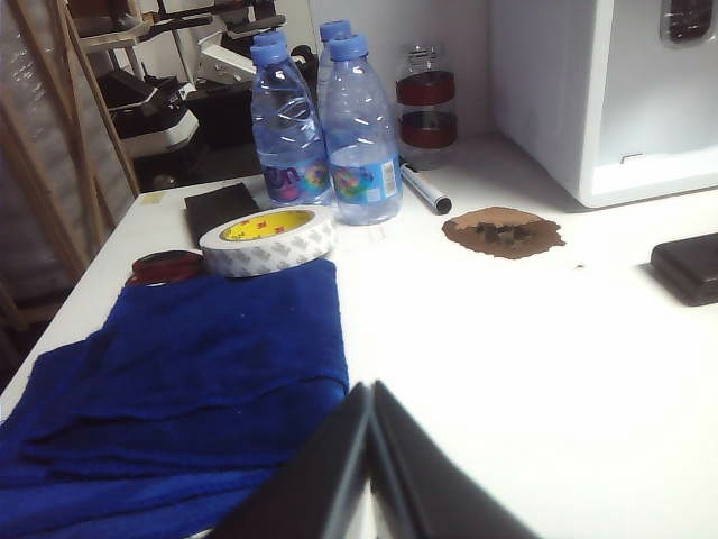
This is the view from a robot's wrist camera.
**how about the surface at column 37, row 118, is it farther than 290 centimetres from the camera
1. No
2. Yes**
1

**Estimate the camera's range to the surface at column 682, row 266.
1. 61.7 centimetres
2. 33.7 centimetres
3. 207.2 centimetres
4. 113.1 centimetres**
2

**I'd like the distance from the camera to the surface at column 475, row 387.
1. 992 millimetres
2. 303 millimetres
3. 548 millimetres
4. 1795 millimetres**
2

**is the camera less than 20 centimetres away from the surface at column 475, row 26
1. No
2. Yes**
1

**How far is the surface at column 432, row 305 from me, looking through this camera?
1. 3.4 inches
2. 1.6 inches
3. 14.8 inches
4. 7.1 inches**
3

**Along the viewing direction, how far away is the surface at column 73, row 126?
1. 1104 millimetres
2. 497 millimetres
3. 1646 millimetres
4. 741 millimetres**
3

